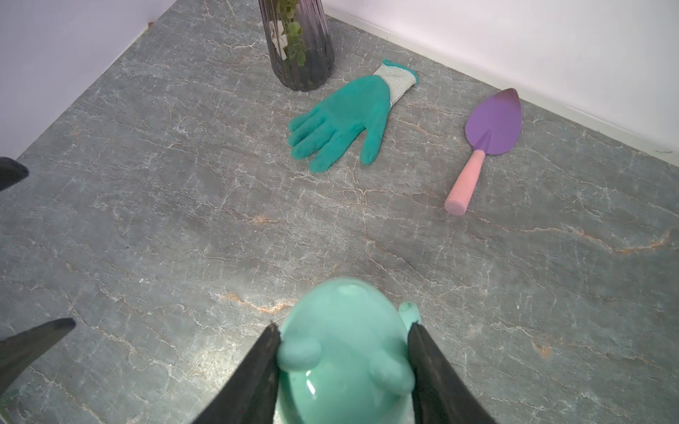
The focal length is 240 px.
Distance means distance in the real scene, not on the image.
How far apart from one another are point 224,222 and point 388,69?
342mm

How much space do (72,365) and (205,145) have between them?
31.1cm

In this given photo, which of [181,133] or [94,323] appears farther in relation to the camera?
[181,133]

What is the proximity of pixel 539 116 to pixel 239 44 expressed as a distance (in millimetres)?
517

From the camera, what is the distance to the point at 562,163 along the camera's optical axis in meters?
0.34

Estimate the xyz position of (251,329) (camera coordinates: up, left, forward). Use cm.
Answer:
(-14.3, 11.2, 29.7)

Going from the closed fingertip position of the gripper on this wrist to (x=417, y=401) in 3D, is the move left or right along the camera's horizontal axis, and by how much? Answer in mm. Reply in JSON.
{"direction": "right", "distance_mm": 26}

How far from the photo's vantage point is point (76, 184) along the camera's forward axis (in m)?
0.37

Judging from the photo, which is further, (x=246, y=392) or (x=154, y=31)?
(x=154, y=31)

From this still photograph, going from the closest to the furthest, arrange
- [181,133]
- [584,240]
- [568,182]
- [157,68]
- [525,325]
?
[525,325] < [584,240] < [568,182] < [181,133] < [157,68]

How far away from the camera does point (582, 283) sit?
0.959 feet

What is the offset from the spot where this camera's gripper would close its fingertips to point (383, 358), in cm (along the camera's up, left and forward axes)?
(-0.1, -1.5, -0.9)

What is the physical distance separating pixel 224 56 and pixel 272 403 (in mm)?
507

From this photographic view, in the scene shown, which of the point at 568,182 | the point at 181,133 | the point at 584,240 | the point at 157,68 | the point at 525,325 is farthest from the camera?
the point at 157,68

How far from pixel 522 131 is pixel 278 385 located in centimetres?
43.1

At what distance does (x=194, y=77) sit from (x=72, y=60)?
0.23 metres

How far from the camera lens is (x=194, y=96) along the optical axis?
1.335ft

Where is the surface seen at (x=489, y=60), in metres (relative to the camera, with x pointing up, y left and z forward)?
(0.209, -0.229, 0.367)

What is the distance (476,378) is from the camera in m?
0.27

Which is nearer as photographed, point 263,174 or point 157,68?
point 263,174

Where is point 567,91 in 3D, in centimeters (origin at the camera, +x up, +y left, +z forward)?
(15.3, -32.5, 34.1)

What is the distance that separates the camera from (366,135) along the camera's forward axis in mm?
345

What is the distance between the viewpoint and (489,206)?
326 millimetres

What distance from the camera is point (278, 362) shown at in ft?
0.27

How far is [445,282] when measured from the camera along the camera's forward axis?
0.30 meters

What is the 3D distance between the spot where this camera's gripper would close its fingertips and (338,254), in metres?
0.22

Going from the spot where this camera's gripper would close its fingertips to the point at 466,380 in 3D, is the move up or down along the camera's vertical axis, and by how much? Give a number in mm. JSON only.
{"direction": "down", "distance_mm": 134}
